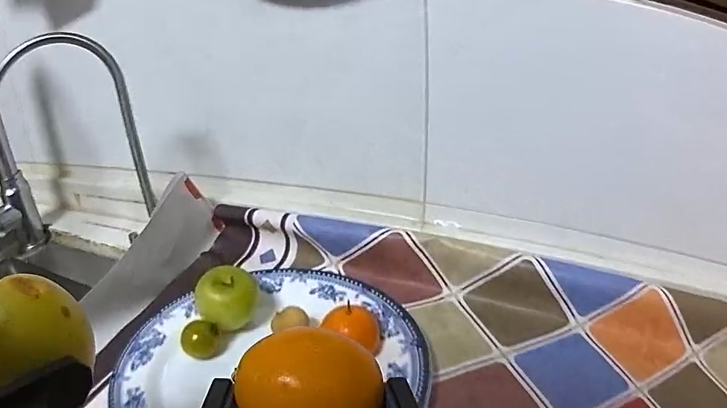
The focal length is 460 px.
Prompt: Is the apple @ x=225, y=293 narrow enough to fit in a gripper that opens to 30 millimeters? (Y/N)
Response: N

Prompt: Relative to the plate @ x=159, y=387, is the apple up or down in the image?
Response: up

